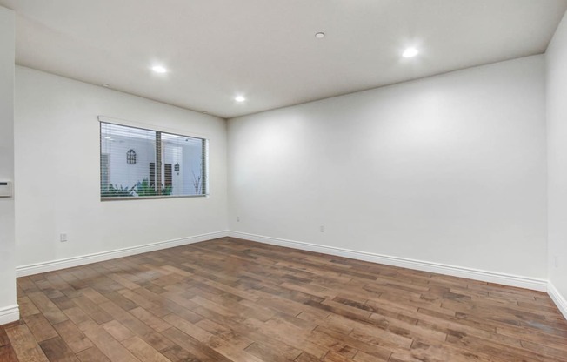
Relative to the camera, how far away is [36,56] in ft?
10.1

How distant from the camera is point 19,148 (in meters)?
3.31

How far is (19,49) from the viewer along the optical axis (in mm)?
2893

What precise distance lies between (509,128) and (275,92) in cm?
305

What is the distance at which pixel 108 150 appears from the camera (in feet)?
13.7

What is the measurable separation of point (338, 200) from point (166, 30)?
321 centimetres

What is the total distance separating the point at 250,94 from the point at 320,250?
2815 mm

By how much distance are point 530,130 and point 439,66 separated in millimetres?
1204

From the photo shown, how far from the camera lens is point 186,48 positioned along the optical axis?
9.39ft

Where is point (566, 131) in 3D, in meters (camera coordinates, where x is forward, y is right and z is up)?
(2.29, 2.40, 0.42)

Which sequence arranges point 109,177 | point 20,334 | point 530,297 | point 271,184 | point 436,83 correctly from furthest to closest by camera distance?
point 271,184 → point 109,177 → point 436,83 → point 530,297 → point 20,334

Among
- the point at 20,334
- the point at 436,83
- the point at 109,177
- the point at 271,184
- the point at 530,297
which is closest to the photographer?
the point at 20,334

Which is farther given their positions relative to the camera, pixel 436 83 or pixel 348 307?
pixel 436 83

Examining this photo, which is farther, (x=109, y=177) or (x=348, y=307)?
(x=109, y=177)

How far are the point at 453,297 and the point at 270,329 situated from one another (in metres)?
1.93

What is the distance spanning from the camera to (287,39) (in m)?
2.68

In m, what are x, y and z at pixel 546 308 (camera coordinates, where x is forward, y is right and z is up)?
(2.49, 2.43, -1.18)

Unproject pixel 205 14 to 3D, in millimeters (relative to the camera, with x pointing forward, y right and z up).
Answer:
(2287, -660, 1412)

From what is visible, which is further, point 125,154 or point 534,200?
point 125,154

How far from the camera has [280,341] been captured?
199cm

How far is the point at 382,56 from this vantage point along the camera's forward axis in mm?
3045

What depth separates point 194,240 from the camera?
5320 millimetres

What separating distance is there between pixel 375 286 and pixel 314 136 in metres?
2.60
